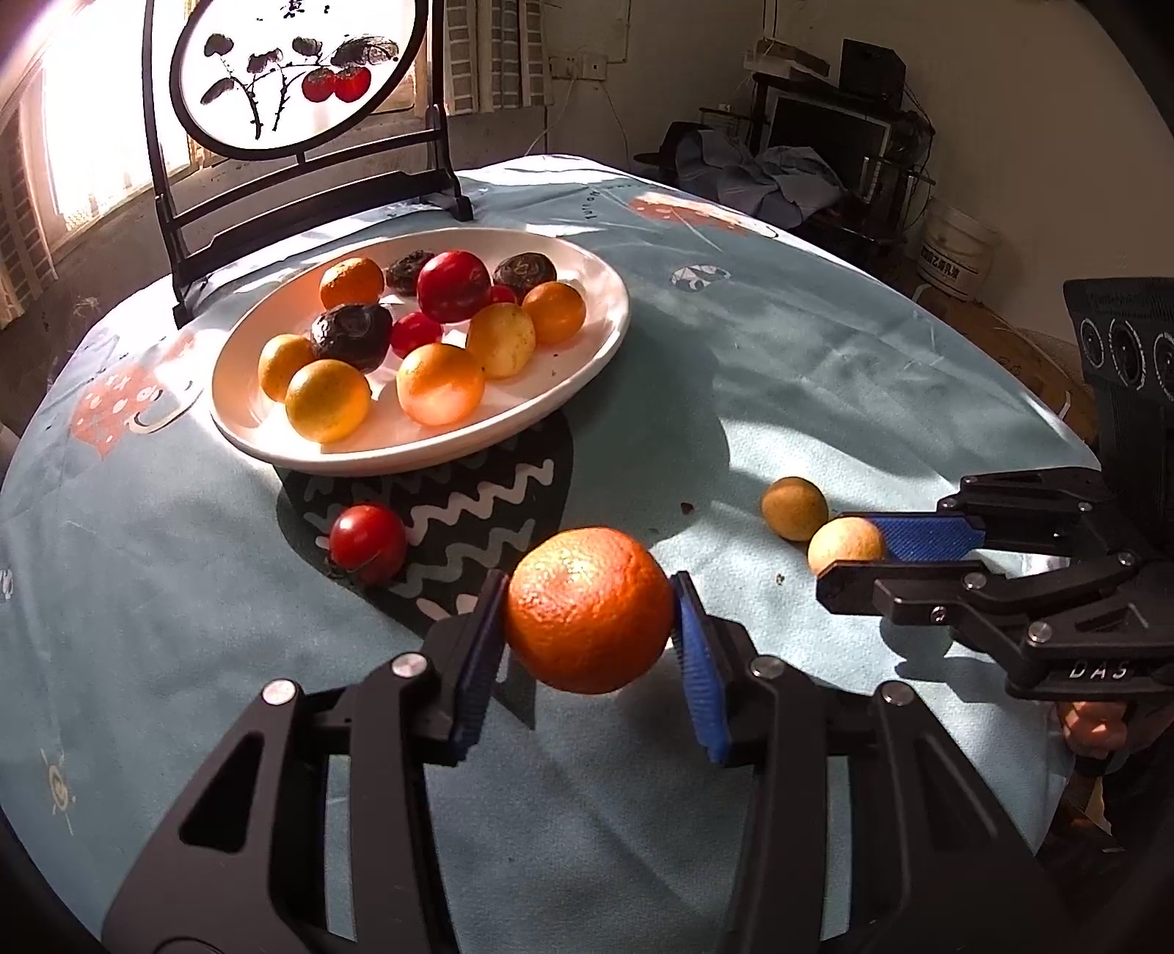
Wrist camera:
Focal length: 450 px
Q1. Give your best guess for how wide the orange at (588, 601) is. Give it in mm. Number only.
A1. 41

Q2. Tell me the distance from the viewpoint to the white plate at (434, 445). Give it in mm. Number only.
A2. 157

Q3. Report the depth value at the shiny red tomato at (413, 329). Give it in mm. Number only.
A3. 223

